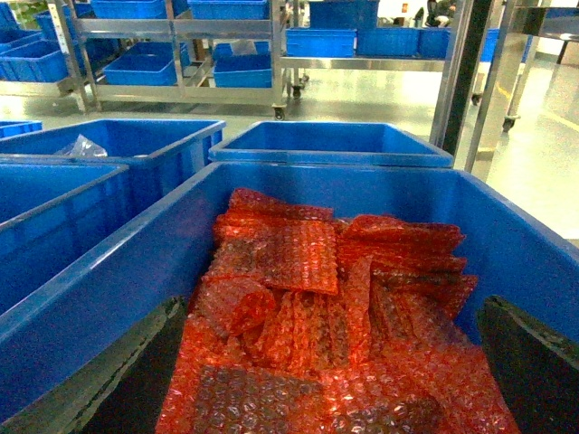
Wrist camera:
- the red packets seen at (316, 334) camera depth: 12.1 inches.
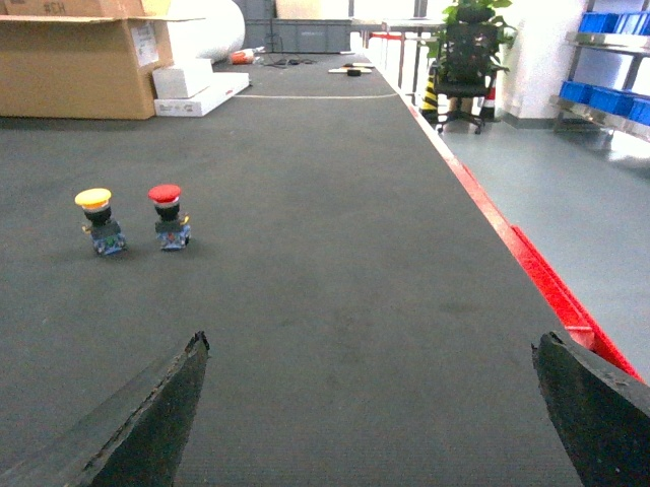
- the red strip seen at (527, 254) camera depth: 21.2 inches.
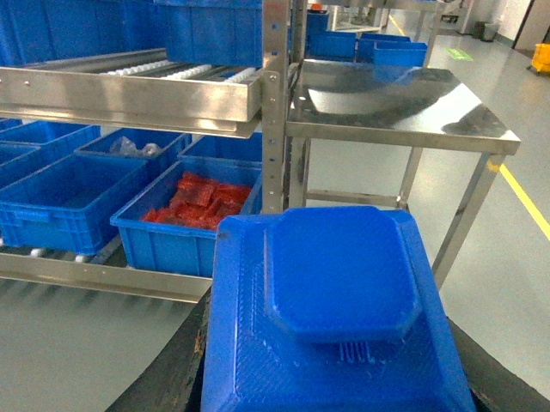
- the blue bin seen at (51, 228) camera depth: 40.3 inches.
